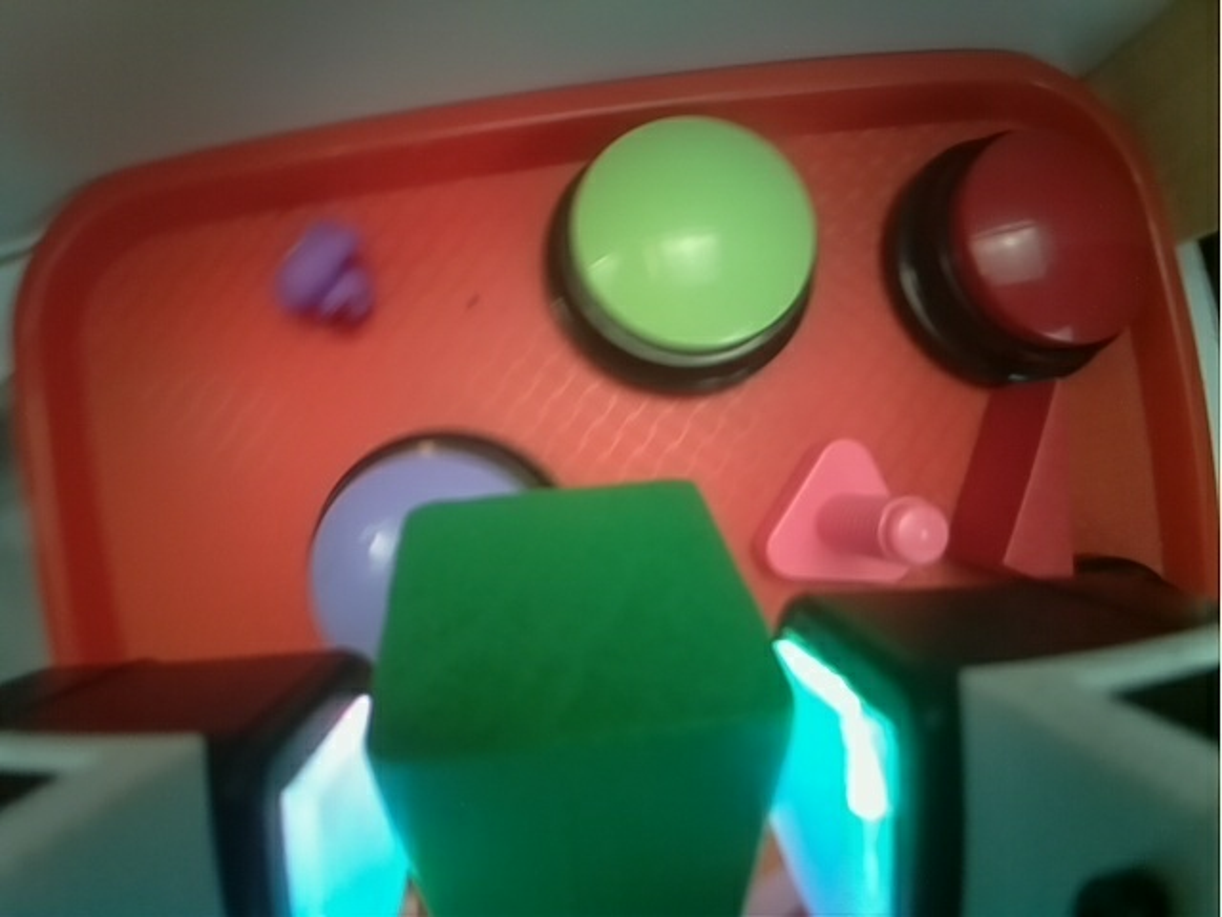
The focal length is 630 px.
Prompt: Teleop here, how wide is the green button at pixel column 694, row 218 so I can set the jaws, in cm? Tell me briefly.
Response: 7.2 centimetres wide.

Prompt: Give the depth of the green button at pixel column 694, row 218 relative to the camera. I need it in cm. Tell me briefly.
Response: Roughly 18.1 centimetres.

